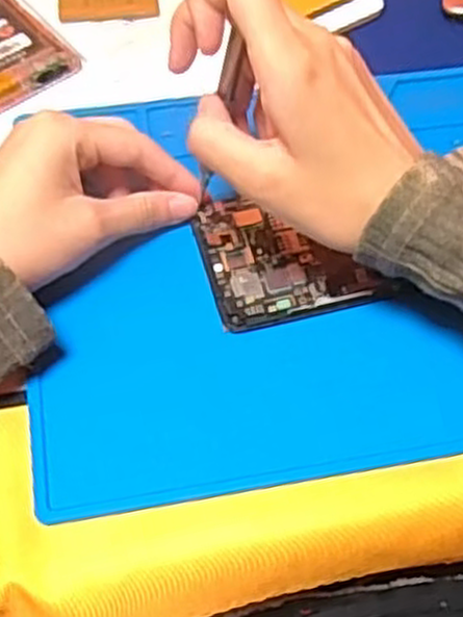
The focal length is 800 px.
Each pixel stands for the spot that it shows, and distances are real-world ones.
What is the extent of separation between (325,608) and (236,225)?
191mm

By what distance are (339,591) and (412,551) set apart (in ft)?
0.264

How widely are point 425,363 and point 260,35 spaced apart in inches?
6.04

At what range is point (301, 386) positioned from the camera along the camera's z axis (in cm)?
37.0

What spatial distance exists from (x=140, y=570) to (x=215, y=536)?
3.3cm

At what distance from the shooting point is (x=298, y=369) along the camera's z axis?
1.221 feet

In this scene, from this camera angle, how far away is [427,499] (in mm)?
326

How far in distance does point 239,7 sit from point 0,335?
0.155 metres

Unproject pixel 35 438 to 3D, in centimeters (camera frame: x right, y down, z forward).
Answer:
(-8.1, 5.5, 34.3)

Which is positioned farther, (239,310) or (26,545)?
(239,310)

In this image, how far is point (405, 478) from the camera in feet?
1.095

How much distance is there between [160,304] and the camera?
0.385 metres

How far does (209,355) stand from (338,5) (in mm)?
242

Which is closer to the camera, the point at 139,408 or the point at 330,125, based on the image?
the point at 330,125

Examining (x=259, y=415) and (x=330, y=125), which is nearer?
(x=330, y=125)

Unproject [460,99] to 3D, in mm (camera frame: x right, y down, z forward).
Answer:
(126, -113, 451)

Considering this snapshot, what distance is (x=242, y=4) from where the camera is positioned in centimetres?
30.8

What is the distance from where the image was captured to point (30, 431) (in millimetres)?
344

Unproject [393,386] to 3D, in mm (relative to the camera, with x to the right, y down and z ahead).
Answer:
(74, 36, 362)

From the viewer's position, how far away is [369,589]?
388 millimetres

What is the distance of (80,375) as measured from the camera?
1.188 feet
